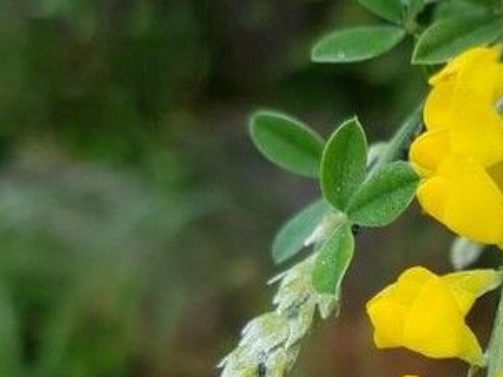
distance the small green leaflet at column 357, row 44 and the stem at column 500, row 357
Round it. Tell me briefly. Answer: They're about 2 inches apart.
